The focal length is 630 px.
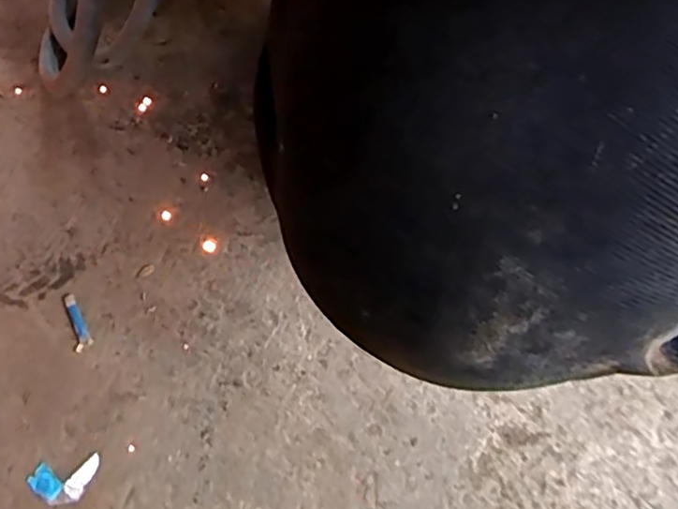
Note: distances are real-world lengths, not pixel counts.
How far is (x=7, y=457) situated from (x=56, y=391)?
5.1 centimetres

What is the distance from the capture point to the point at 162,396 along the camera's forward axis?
454 mm

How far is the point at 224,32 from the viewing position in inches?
23.98

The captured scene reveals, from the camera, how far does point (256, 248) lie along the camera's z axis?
512 mm

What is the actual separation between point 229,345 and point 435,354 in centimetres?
35.5

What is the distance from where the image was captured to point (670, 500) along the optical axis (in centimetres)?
45.3

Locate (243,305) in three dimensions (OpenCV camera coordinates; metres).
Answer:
(-0.076, 0.038, 0.491)

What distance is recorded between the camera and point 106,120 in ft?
1.798

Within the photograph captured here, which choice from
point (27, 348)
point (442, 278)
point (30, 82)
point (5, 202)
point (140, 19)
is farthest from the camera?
point (30, 82)

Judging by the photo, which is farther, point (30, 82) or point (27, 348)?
point (30, 82)

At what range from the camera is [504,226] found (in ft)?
0.386

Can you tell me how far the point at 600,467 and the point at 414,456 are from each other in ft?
0.390

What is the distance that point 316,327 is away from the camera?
48.8 centimetres

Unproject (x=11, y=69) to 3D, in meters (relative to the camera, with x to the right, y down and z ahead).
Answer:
(-0.320, -0.179, 0.566)

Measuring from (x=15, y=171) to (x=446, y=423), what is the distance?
402 mm

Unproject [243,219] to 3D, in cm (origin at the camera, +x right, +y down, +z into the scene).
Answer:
(-8.1, -2.9, 52.2)

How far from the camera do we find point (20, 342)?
0.457 m

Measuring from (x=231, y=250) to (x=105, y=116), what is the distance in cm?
18.1

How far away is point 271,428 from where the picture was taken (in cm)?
45.2

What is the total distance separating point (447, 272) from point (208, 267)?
395 millimetres

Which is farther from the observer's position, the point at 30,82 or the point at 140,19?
the point at 30,82

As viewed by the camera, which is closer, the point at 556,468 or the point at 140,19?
the point at 140,19

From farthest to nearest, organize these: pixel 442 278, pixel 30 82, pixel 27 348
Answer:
pixel 30 82, pixel 27 348, pixel 442 278
